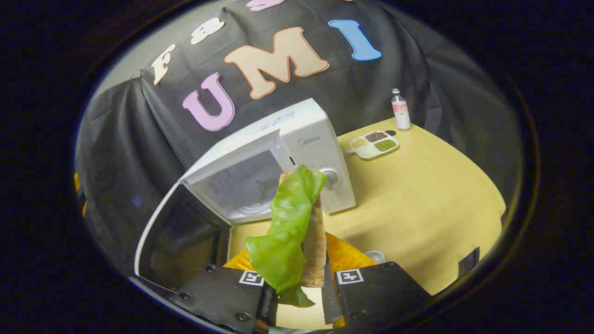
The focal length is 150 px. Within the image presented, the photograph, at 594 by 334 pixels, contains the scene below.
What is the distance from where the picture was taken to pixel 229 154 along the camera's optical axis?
28.2cm

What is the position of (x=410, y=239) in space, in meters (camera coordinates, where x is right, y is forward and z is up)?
(0.229, 0.204, -0.159)

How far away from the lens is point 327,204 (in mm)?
329

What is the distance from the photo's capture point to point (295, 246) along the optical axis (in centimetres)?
7.0

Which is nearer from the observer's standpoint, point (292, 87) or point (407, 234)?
point (407, 234)

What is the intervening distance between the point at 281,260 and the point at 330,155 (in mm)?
219

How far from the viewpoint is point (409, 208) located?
0.263m

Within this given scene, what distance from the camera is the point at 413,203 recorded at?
0.265 m

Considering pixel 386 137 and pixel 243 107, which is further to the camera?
pixel 243 107

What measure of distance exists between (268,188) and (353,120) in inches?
20.12

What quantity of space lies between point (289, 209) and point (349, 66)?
672 millimetres

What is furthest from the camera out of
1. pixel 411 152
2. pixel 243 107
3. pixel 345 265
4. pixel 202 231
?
pixel 243 107

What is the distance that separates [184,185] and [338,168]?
1.325 feet

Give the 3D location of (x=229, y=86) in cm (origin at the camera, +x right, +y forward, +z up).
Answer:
(-30.5, 50.7, 42.5)

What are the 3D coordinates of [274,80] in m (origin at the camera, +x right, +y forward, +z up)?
(-0.095, 0.502, 0.423)

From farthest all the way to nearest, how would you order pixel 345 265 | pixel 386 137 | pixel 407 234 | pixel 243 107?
1. pixel 243 107
2. pixel 386 137
3. pixel 407 234
4. pixel 345 265

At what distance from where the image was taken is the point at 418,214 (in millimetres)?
238

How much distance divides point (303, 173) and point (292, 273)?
0.271 feet

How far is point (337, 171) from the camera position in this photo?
0.276 meters

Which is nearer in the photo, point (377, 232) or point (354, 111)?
point (377, 232)

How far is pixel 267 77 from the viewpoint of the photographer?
1.616 feet

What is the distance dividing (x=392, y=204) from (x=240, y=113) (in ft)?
2.278

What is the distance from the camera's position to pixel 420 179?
0.301 m
